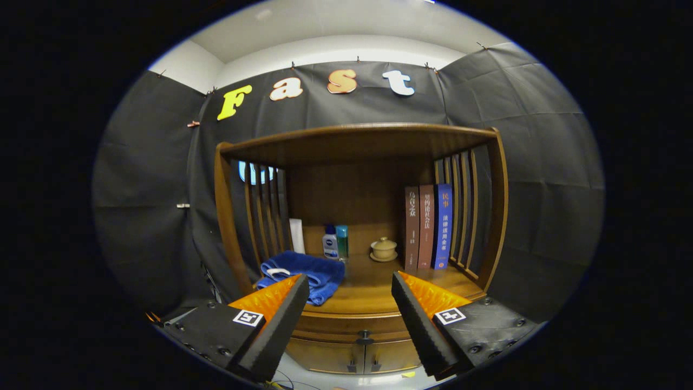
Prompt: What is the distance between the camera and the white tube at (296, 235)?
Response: 21.9 inches

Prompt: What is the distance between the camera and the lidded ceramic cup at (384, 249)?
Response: 20.4 inches

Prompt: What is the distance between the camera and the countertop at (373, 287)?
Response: 14.8 inches

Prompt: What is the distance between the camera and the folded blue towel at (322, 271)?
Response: 15.0 inches

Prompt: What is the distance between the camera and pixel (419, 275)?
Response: 16.0 inches

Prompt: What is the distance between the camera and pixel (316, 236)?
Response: 25.0 inches

